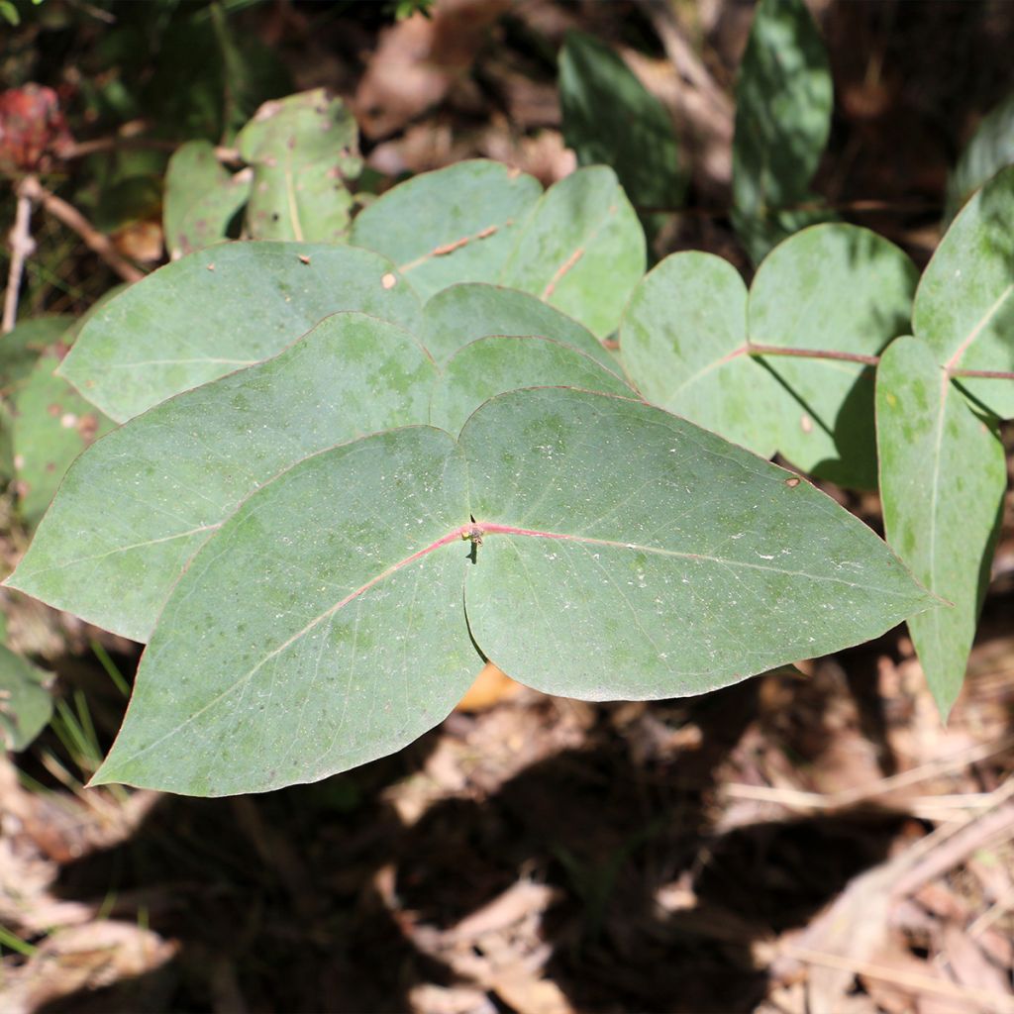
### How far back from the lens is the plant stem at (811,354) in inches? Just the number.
11.2

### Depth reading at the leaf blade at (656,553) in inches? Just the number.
9.1

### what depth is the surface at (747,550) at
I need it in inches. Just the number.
8.9

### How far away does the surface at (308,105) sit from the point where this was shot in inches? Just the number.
12.4

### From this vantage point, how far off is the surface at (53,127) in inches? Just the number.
13.7

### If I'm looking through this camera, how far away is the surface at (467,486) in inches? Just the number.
9.3

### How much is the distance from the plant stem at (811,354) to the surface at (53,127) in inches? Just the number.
7.3

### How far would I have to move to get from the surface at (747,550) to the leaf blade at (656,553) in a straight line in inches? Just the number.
0.6

